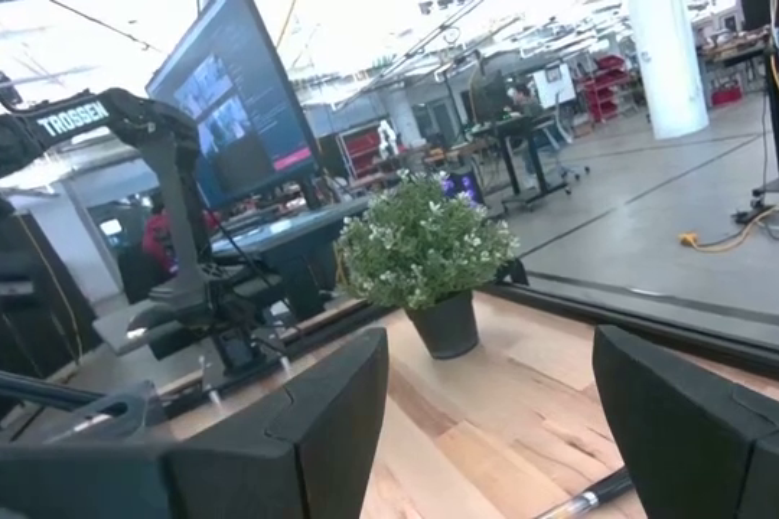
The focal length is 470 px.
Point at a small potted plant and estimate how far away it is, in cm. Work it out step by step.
Position in the image: (423, 247)
Endpoints: (393, 306), (473, 202)
Span in pixels = √((473 - 393)² + (306 - 202)²) = 131 px
Real span ≈ 14.6 cm
Depth = focal length · real span / span in pixels = 470 · 14.6 / 131 = 52.4 cm
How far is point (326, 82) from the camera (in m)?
4.786
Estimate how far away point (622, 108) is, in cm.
546.2
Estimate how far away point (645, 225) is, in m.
3.413
